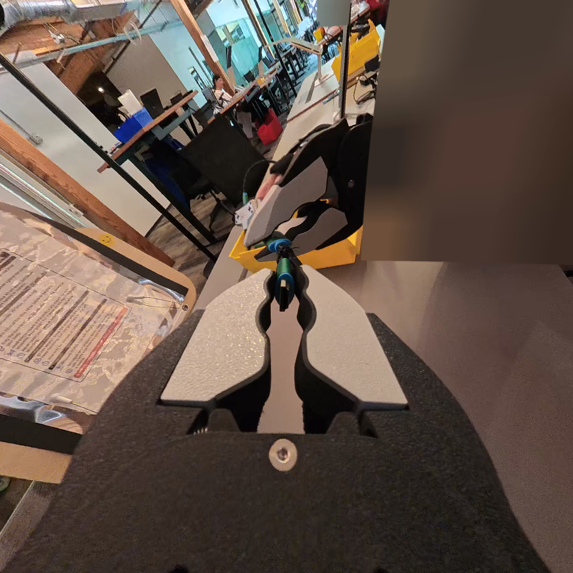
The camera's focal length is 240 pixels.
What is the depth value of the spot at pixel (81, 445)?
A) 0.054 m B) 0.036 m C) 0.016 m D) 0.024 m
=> A
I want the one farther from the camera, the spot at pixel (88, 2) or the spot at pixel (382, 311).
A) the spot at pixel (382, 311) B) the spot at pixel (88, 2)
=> B
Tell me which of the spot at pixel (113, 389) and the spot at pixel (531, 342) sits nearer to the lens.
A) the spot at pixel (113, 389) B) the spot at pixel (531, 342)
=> B
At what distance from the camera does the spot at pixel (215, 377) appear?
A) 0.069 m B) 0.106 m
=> A
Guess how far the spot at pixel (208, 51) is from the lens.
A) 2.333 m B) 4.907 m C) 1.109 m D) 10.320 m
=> B
